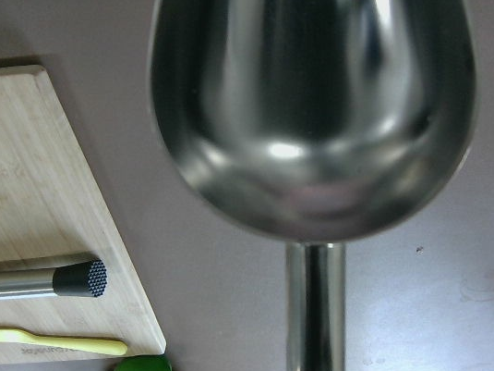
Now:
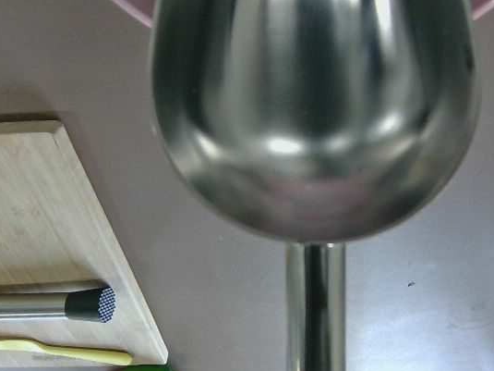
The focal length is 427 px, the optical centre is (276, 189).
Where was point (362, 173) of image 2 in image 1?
moved
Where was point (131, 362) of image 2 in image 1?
[127, 352]
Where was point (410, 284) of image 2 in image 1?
[418, 249]
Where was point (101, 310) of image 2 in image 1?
[91, 283]
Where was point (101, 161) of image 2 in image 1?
[87, 113]
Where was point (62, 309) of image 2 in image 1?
[49, 284]
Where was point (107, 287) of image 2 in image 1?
[97, 260]
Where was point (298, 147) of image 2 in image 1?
moved
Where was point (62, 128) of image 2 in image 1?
[44, 72]
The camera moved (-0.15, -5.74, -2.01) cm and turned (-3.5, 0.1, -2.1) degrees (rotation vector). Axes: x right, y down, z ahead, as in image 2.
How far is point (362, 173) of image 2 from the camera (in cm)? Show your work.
Same point in image 1: it moved, so can't triangulate
Estimated depth ≈ 11.2 cm
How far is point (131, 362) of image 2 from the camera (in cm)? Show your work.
Same point in image 1: (127, 352)
Lens distortion: small
Corrected for the turn = (127, 352) rotated by (3.5, -0.1, 2.1) degrees = (124, 317)
Parallax in y = 317 - 362 = -45 px
Pixels from centre = 317 - 189 = 128 px
Depth = (focal length * move down - pixels from centre * move ahead) / parallax = (427 * (-5.74) - 128 * (-2.01)) / (-45) = (-2450.98 - (-257.28)) / (-45) = -2193.7 / (-45) = 48.7 cm
